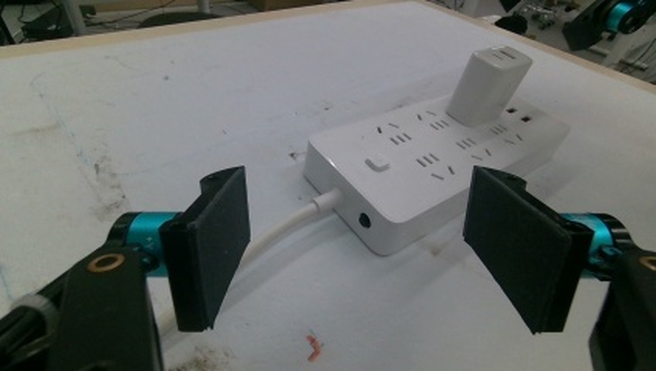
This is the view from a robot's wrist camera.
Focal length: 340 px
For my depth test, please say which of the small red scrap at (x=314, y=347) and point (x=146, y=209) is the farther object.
point (x=146, y=209)

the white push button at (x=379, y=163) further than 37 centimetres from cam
no

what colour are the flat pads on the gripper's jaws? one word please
black

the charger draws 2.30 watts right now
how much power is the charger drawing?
2.30 watts

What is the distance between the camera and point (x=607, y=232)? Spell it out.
eight centimetres

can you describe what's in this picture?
a white power strip with a charger plugged into it sits on a scuffed white table, between the two black jaws of a gripper.

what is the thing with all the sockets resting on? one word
table

